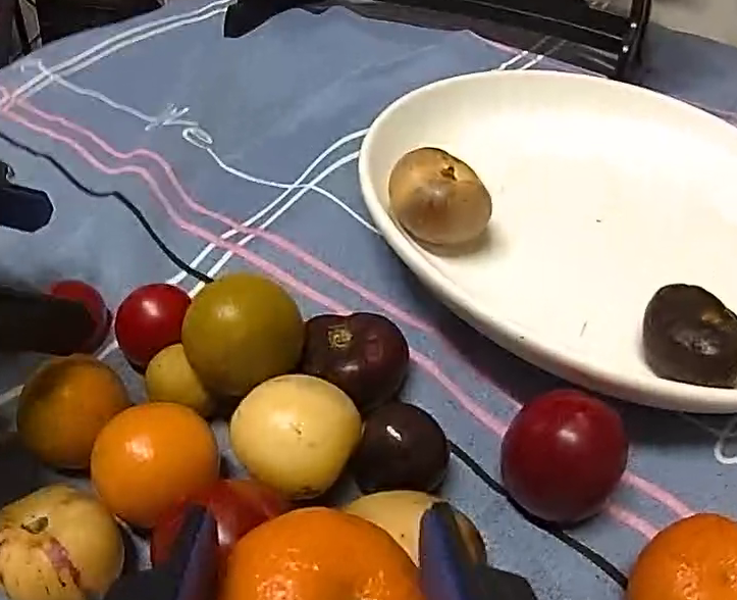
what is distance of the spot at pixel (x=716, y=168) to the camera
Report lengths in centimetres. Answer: 32.0
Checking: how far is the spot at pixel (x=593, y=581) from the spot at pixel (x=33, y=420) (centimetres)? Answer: 18.3
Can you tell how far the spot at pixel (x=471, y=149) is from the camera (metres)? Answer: 0.335
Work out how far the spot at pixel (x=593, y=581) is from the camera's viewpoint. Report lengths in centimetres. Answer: 16.4
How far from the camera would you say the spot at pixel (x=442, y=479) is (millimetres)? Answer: 180
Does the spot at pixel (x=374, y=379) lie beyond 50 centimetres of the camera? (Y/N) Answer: N
